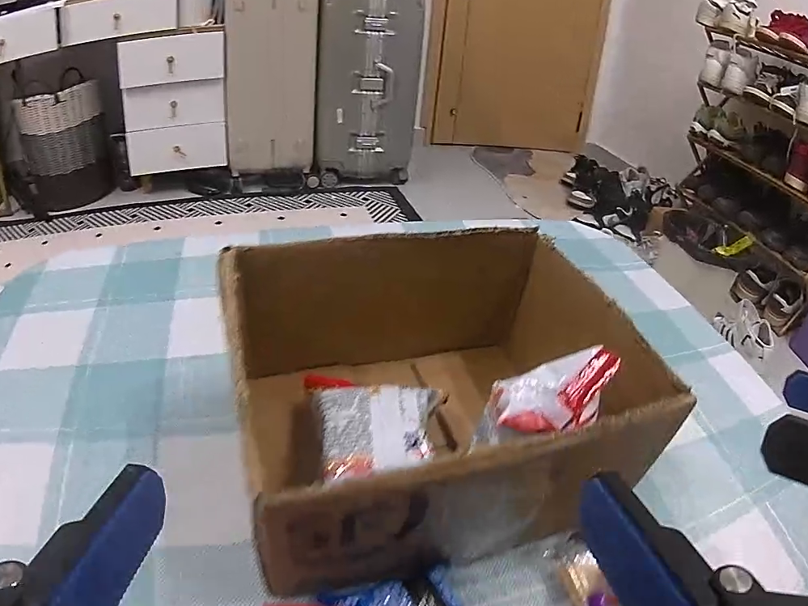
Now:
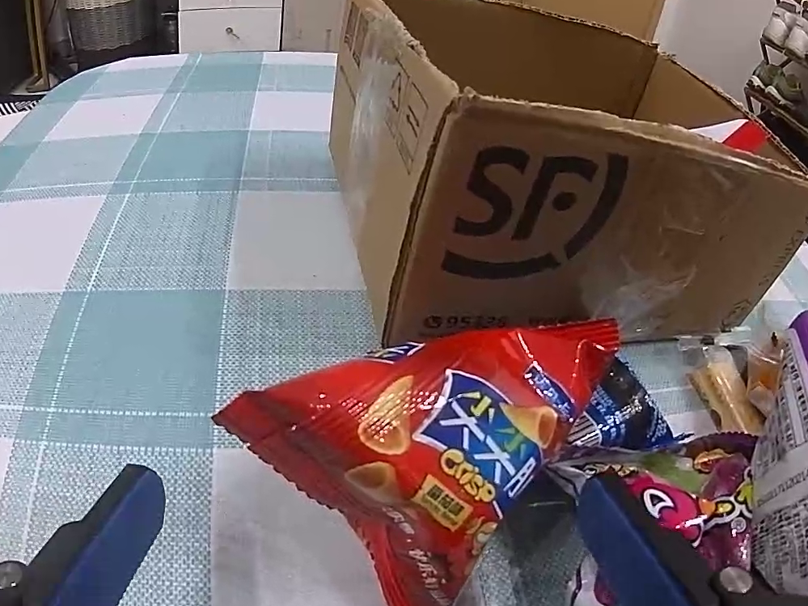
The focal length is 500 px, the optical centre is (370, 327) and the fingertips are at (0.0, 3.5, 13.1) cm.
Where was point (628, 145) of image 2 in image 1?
[418, 484]
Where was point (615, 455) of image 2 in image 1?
out of view
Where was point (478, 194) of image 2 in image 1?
[300, 536]
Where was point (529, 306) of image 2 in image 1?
[379, 566]
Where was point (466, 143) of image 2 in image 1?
[274, 521]
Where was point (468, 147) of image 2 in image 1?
[277, 522]
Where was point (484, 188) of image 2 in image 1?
[303, 533]
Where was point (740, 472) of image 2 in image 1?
out of view
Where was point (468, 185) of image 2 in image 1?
[289, 537]
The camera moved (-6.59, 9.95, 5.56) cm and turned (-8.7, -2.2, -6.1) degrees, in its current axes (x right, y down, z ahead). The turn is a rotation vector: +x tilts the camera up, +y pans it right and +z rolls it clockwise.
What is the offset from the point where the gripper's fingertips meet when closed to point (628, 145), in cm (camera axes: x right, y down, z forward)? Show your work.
Match in image 1: (418, 484)
Lens distortion: too large to triangulate
Depth ≈ 14.7 cm
Right of the camera ≈ 8.9 cm
Down from the camera ≈ -6.3 cm
From the fingertips = (right, down, depth) - fingertips = (8.9, -6.3, 14.7) - (0.0, 3.5, 13.1) = (8.9, -9.8, 1.6) cm
Would closing now pinch that exact spot? no
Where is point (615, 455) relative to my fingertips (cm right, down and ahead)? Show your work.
Match in image 1: out of view, so can't triangulate
Depth ≈ 15.9 cm
Right of the camera ≈ 8.8 cm
Down from the camera ≈ 4.6 cm
From the fingertips = (right, down, depth) - fingertips = (8.8, 4.6, 15.9) - (0.0, 3.5, 13.1) = (8.8, 1.1, 2.8) cm
Would closing now pinch that exact spot? no
